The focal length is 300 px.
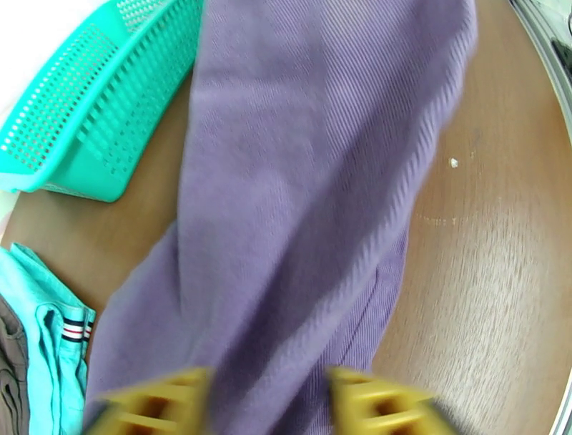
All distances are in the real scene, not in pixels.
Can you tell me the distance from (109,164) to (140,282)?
4.10 inches

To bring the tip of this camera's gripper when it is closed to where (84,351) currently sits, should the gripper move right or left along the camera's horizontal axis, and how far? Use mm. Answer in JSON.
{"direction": "left", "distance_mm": 158}

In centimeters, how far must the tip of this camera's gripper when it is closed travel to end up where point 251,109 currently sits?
10.5

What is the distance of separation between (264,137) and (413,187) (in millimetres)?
66

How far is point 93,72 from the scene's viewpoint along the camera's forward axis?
1.167 ft

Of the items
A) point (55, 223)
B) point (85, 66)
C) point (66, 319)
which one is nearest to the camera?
point (66, 319)

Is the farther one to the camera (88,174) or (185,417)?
(88,174)

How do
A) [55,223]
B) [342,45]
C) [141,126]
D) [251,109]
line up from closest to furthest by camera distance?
[342,45]
[251,109]
[141,126]
[55,223]

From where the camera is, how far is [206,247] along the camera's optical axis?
0.140 metres

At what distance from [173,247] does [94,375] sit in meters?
0.119

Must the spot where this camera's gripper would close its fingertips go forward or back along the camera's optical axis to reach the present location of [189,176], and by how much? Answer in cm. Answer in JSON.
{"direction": "forward", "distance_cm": 5.2}

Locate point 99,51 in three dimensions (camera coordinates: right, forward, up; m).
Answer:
(-0.279, 0.355, 0.281)

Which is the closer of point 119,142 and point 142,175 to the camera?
point 119,142

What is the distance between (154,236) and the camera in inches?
9.16

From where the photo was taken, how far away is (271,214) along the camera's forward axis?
0.408 ft

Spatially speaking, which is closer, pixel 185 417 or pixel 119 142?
pixel 185 417

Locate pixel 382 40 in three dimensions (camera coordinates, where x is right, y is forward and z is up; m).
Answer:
(0.041, 0.091, 0.070)

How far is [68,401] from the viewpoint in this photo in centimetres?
16.9

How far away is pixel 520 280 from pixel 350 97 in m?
0.168

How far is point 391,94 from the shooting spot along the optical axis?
96mm

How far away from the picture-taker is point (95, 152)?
0.645 feet

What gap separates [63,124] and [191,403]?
1.408ft

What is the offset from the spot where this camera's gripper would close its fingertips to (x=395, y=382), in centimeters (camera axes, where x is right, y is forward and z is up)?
(7.0, 5.9, -4.4)

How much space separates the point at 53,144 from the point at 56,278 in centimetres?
21.3

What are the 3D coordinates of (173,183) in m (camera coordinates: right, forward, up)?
(-0.086, 0.249, 0.037)

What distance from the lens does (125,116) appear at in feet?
0.721

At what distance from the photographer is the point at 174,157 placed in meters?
0.261
